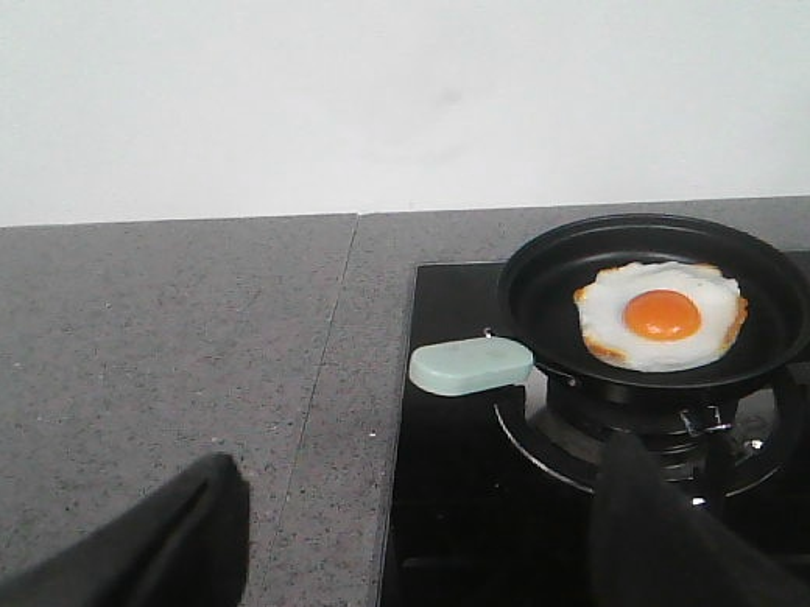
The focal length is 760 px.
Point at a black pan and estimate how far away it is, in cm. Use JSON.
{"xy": [563, 260], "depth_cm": 46.9}
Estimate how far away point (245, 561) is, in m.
0.114
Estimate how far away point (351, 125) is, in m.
0.656
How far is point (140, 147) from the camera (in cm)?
67.5
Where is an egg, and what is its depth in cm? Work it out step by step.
Location: (656, 318)
Edges: (580, 316), (745, 316)
Apparent span = 745 − 580 = 165 px
True span ≈ 8.8 cm
Distance from the camera = focal length × true span ÷ apparent span = 760 × 8.8 ÷ 165 = 40.5 cm
